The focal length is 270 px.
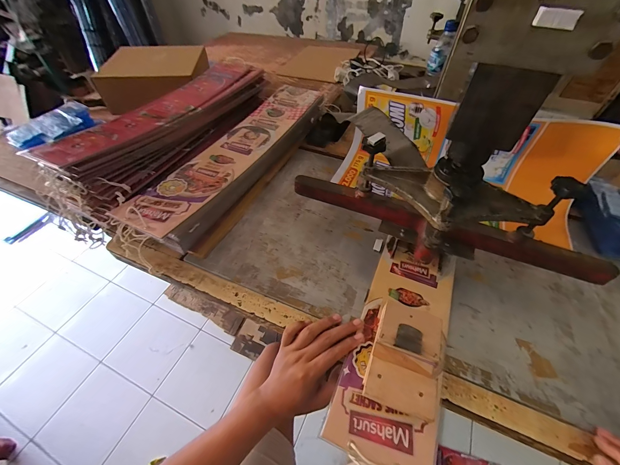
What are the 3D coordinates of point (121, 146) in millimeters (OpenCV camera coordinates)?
(-348, -159, 497)

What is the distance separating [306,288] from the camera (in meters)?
0.438

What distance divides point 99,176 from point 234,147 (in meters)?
0.256

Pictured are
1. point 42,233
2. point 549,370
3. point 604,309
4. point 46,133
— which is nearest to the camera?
point 549,370

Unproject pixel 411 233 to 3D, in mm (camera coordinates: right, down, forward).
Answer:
(175, 1, 462)

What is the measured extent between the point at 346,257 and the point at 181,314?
117.1 centimetres

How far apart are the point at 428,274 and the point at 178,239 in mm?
421

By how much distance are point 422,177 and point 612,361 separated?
14.17 inches

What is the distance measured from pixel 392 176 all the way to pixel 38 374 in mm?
1900

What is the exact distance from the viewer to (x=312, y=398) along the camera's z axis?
1.214 feet

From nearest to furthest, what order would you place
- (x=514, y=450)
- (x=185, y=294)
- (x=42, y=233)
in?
(x=514, y=450) → (x=185, y=294) → (x=42, y=233)

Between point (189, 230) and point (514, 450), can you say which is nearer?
point (189, 230)

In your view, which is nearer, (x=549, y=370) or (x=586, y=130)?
(x=549, y=370)

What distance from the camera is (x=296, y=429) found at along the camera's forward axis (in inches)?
41.76

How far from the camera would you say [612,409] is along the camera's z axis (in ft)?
1.101

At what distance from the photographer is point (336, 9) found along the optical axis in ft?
4.873

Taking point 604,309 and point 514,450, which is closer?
point 604,309

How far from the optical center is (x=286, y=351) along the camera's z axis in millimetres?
386

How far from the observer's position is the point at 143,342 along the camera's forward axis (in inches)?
49.83

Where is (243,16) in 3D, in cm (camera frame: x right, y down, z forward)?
(-42.1, -137.0, 170.8)

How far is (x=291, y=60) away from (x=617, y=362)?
1.258m

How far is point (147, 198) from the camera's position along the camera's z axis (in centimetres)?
47.1

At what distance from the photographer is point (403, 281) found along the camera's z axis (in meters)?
0.448
